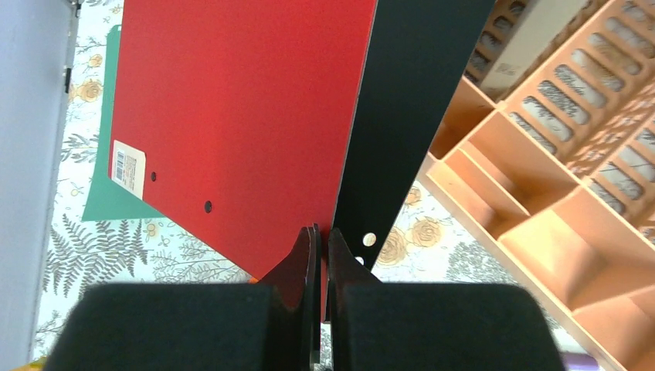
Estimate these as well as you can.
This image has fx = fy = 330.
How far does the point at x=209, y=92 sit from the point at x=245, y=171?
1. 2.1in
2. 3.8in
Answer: 1. 2.1in
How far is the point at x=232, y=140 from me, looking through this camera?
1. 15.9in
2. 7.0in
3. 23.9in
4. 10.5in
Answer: 2. 7.0in
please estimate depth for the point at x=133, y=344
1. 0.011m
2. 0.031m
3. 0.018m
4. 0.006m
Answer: 2. 0.031m
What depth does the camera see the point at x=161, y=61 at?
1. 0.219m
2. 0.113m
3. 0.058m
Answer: 1. 0.219m
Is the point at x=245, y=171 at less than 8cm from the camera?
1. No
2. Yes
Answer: 1. No
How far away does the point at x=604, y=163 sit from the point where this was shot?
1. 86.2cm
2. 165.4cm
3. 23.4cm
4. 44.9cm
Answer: 3. 23.4cm
